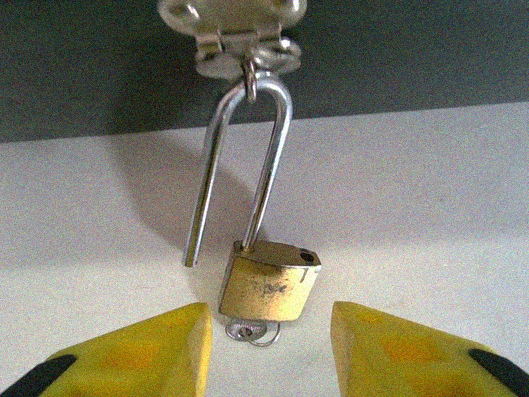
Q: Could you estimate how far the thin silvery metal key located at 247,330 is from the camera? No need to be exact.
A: Roughly 124 millimetres
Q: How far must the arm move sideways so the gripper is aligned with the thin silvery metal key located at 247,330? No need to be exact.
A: Left: 8 millimetres
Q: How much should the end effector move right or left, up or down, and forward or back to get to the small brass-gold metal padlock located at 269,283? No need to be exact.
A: Left: 0 millimetres, up: 1 millimetre and forward: 15 millimetres
